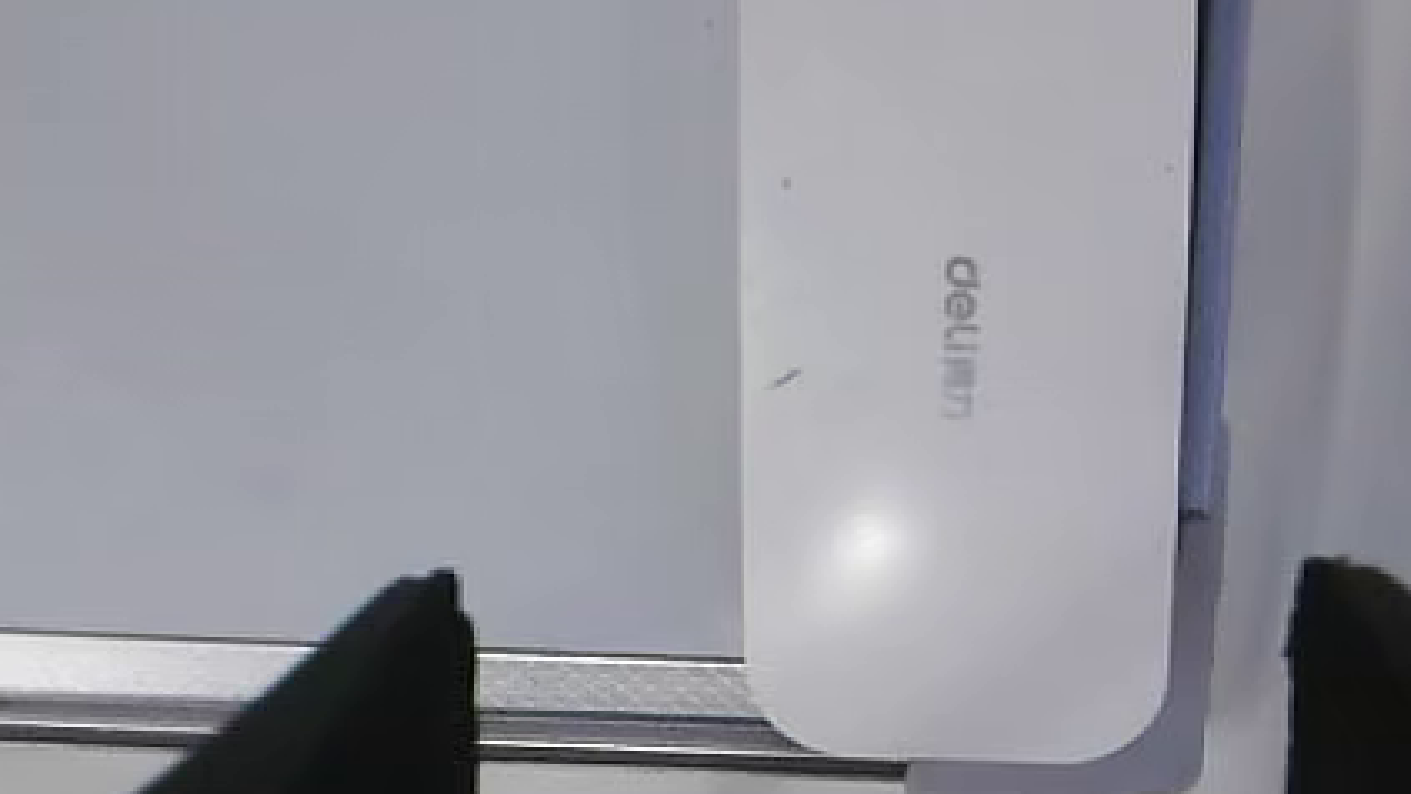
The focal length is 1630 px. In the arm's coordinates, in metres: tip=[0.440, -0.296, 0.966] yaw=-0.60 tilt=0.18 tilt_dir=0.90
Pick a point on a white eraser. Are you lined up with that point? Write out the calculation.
White eraser: pixel (965, 291)
Going straight down, the gripper lands at: (848, 330)
Gap right in the picture ≈ 0.016 m
Gap up in the picture ≈ 0.005 m
Picture right, in the arm's axes = (cos(yaw), sin(yaw)) = (cos(-0.60), sin(-0.60)) = (0.825, -0.565)
Picture up, in the arm's axes = (-sin(yaw), cos(yaw)) = (0.565, 0.825)
Move = gap right × picture right + gap up × picture up = 0.016 × (0.825, -0.565) + 0.005 × (0.565, 0.825) = (0.016, -0.005) m
Goal = tip + move = (0.440, -0.296) + (0.016, -0.005) = (0.456, -0.301) m
Distance to move = √(0.016² + (-0.005)²) = 0.017 m
Lined up (within 0.02 m)? 0.017 < 0.02, so yes
